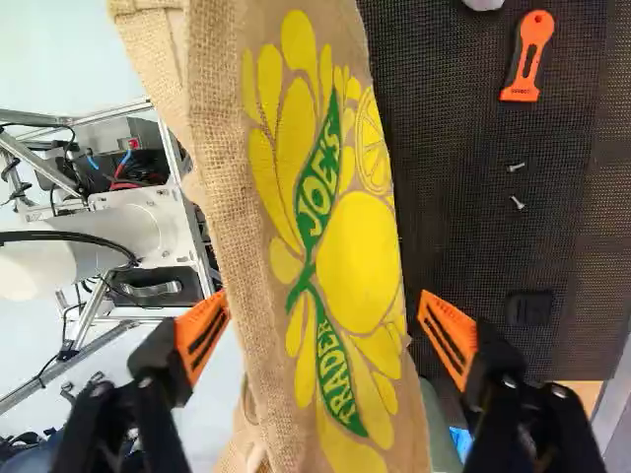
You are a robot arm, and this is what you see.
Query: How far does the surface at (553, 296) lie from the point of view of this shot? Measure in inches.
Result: 14.4 inches
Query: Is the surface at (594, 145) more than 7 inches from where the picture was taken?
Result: Yes
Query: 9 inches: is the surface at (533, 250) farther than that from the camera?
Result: Yes
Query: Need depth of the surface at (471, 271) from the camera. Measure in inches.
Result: 14.7 inches
